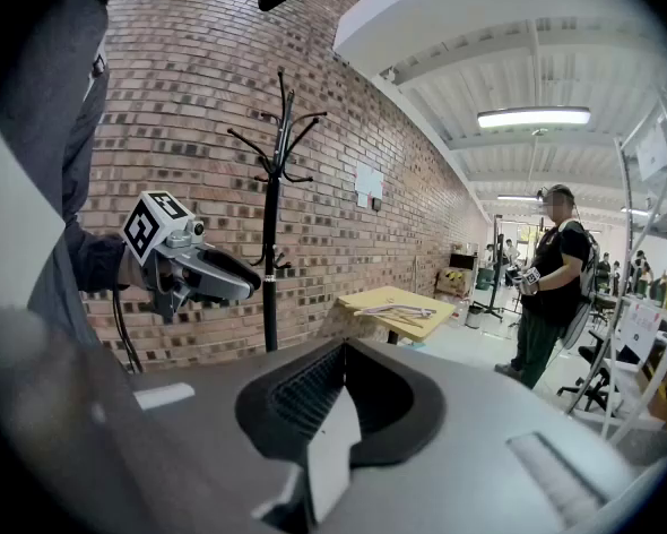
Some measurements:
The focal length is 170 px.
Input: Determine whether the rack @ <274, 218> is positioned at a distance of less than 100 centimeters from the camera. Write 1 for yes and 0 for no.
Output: 1
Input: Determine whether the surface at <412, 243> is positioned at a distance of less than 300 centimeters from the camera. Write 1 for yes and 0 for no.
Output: 1
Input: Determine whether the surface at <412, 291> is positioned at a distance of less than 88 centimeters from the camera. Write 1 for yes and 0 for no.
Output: 0
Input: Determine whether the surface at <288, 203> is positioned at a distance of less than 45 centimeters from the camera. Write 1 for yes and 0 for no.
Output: 0
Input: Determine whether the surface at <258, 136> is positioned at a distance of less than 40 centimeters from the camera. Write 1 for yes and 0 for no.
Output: 0
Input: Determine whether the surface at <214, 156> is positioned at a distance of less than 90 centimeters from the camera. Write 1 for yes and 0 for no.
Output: 1
